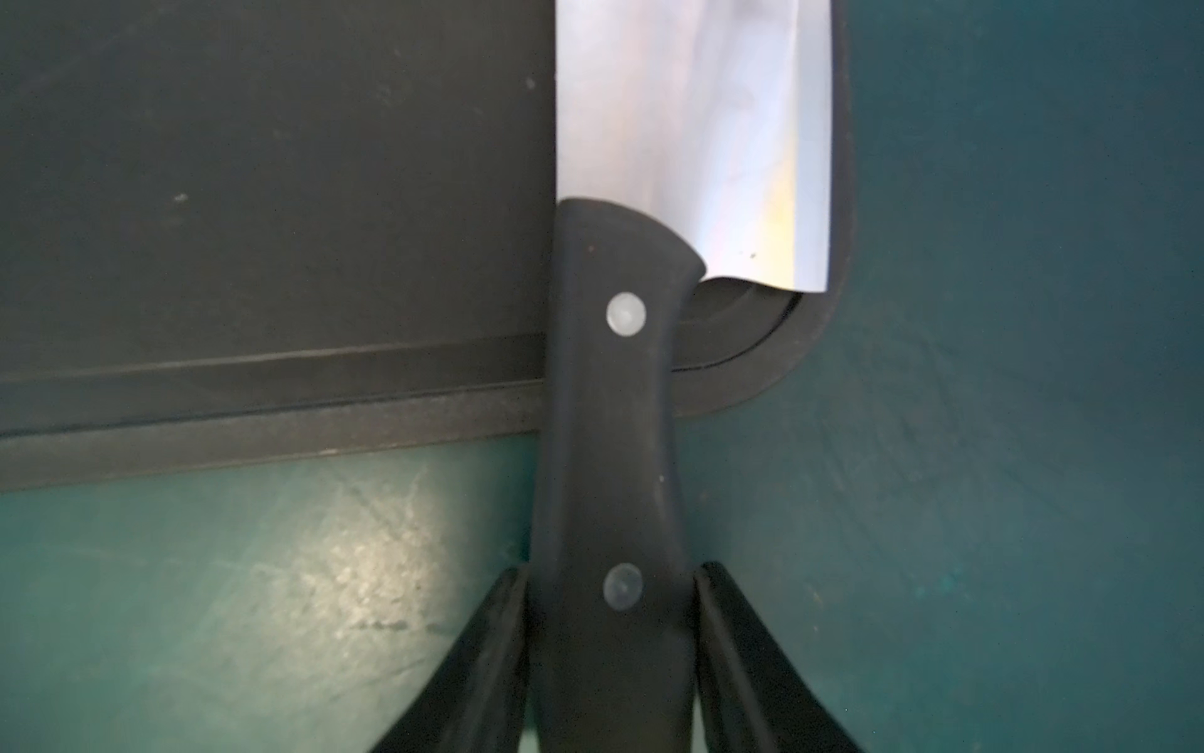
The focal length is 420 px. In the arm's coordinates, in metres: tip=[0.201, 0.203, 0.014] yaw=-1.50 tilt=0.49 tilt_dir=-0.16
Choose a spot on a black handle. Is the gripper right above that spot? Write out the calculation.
Black handle: at (612, 660)
Going straight down, the gripper lands at: (602, 604)
Gap right in the picture ~ 0.000 m
Gap up in the picture ~ -0.001 m
Picture right, in the arm's axes = (cos(yaw), sin(yaw)) = (cos(-1.50), sin(-1.50)) = (0.071, -0.997)
Picture up, in the arm's axes = (-sin(yaw), cos(yaw)) = (0.997, 0.071)
Move = gap right * picture right + gap up * picture up = 0.000 * (0.071, -0.997) + (-0.001) * (0.997, 0.071) = (-0.001, 0.000) m
Target = tip + move = (0.201, 0.203) + (-0.001, 0.000) = (0.200, 0.203) m
Distance to move = sqrt((-0.001)**2 + 0.000**2) = 0.001 m
Lined up (within 0.02 m)? 0.001 < 0.02, so yes
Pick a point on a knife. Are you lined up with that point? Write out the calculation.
Knife: at (691, 85)
Going straight down, the gripper lands at: (602, 604)
Gap right in the picture ~ 0.020 m
Gap up in the picture ~ 0.110 m
Picture right, in the arm's axes = (cos(yaw), sin(yaw)) = (cos(-1.50), sin(-1.50)) = (0.071, -0.997)
Picture up, in the arm's axes = (-sin(yaw), cos(yaw)) = (0.997, 0.071)
Move = gap right * picture right + gap up * picture up = 0.020 * (0.071, -0.997) + 0.110 * (0.997, 0.071) = (0.111, -0.012) m
Target = tip + move = (0.201, 0.203) + (0.111, -0.012) = (0.312, 0.191) m
Distance to move = sqrt(0.111**2 + (-0.012)**2) = 0.112 m
Lined up (within 0.02 m)? 0.112 >= 0.02, so no
